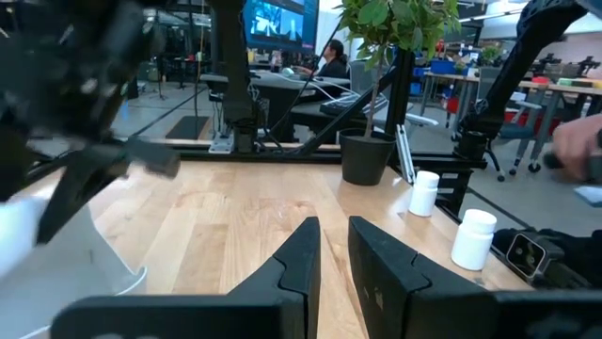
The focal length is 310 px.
Can you estimate how long the bottle near (473,240) is?
[A] 11.8 centimetres
[B] 25.4 centimetres
[C] 8.0 centimetres
[D] 17.3 centimetres
C

Say the depth of the bottle near (473,240).
[A] 62.3 centimetres
[B] 164.7 centimetres
[C] 38.3 centimetres
[D] 101.3 centimetres
C

